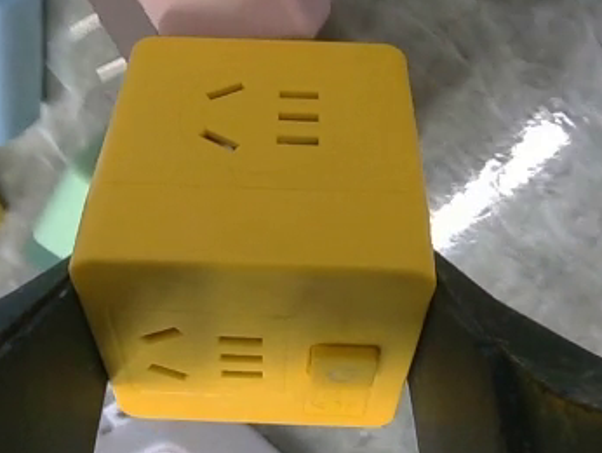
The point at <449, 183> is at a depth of 0.184 m.
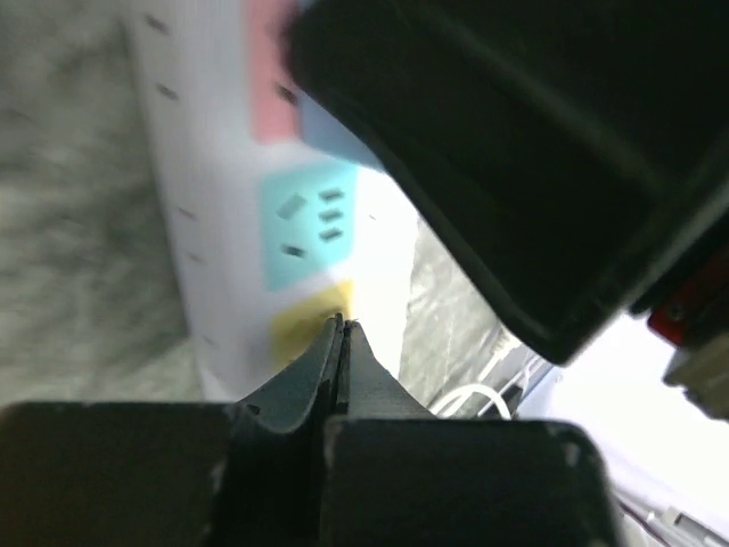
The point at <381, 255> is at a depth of 0.156 m.
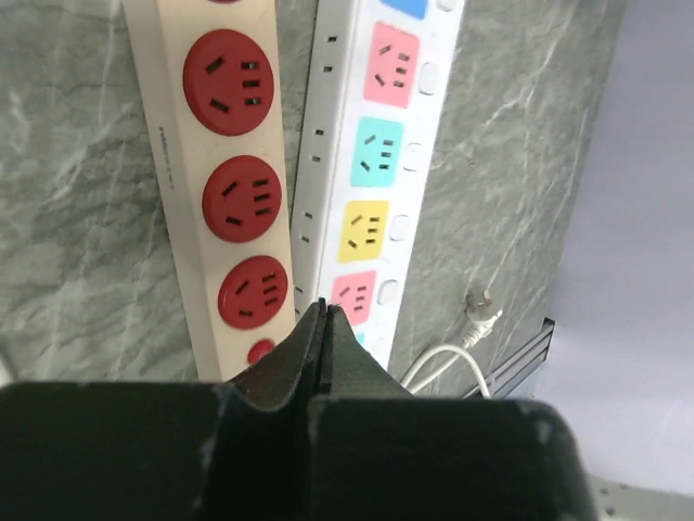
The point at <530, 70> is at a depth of 0.354 m.
